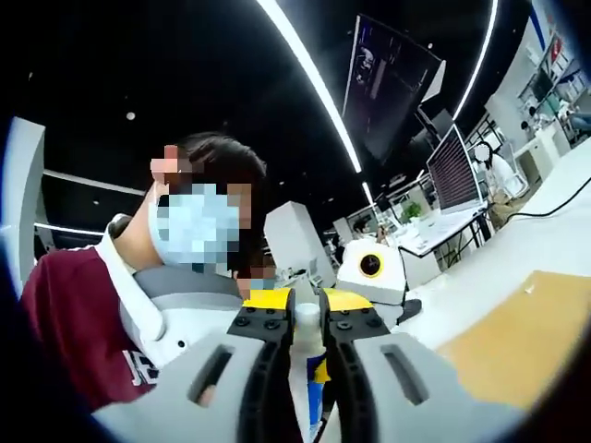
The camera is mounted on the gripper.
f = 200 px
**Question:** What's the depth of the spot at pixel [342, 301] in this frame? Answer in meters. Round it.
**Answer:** 0.09 m

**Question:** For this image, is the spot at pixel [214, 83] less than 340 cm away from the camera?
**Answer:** yes

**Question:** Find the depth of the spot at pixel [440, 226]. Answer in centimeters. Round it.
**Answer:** 55 cm

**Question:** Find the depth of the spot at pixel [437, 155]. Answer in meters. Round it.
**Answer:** 0.61 m

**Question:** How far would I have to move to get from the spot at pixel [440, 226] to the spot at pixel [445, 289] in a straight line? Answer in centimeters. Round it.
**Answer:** 27 cm

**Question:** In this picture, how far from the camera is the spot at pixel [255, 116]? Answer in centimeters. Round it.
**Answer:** 249 cm

